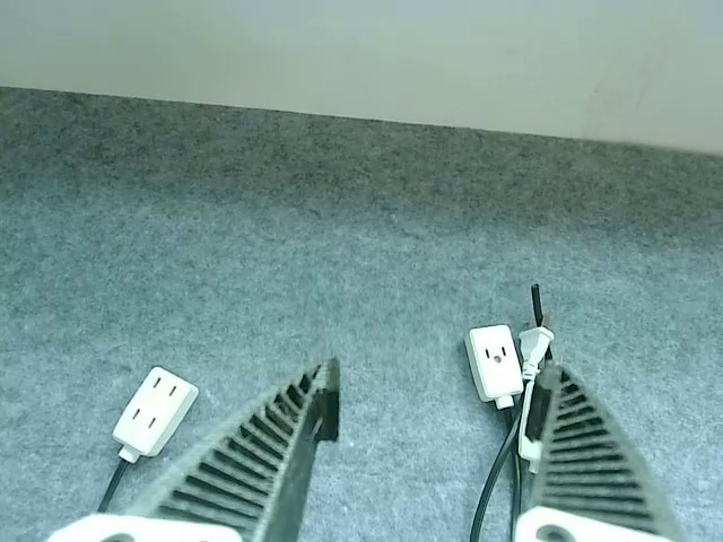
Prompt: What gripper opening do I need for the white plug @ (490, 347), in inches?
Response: 1.3 inches.

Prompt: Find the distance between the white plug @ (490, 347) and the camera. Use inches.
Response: 13.9 inches.

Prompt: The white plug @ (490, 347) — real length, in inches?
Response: 2.1 inches.

